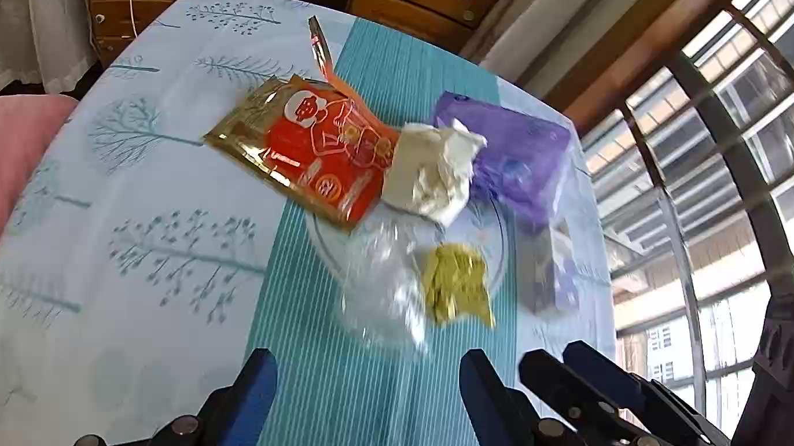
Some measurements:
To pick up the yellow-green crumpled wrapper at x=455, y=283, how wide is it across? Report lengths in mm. Something like 48 millimeters.
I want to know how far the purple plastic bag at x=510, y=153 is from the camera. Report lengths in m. Close to 0.309 meters.
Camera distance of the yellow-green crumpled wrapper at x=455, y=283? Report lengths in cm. 25.5 centimeters from the camera.
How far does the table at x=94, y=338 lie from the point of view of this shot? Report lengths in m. Depth: 0.190 meters.
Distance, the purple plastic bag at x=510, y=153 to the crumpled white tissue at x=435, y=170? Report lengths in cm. Looks like 11.5 centimeters.
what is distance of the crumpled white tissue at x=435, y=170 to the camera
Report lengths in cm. Roughly 24.8 centimeters from the viewpoint.
